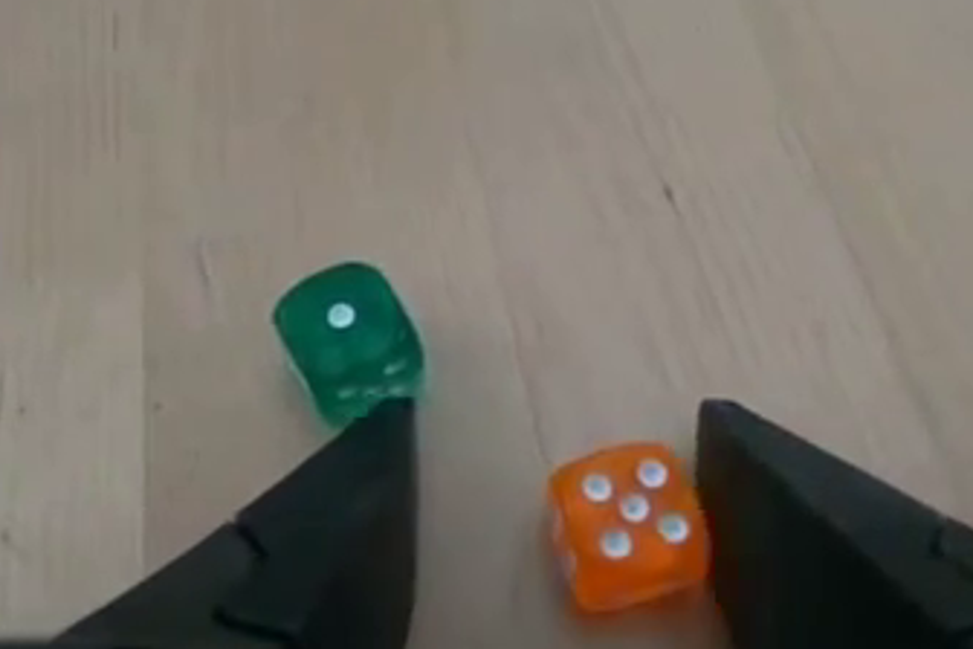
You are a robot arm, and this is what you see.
**Question:** If you widened the canvas to add room next to the small orange die @ x=621, y=493 on the side away from the green die @ x=346, y=328, which edge would you extend, left or right?
a: left
b: right
**Answer:** b

**Question:** To have a horizontal scan of the image reach the small orange die @ x=621, y=493 before the green die @ x=346, y=328, should it begin at the left or right edge?
a: right
b: left
**Answer:** a

